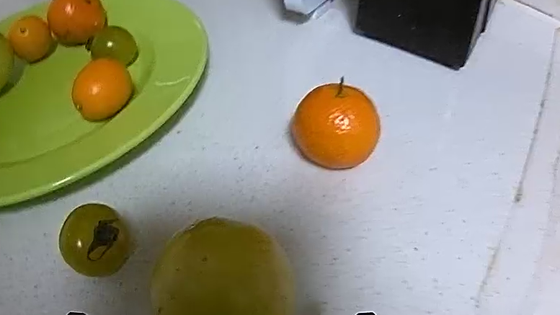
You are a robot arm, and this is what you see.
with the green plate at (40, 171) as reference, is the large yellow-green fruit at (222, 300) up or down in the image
Down
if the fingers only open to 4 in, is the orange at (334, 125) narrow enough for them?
Yes
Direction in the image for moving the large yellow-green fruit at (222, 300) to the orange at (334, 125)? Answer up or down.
Up
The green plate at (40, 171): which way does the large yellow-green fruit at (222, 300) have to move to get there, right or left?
Left
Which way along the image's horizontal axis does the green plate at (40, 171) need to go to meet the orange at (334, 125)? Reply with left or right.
Right
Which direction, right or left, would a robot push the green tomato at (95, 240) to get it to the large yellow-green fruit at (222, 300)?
Right
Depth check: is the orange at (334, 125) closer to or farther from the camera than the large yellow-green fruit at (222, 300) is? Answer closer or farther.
Farther
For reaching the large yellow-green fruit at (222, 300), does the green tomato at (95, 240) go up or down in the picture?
Down
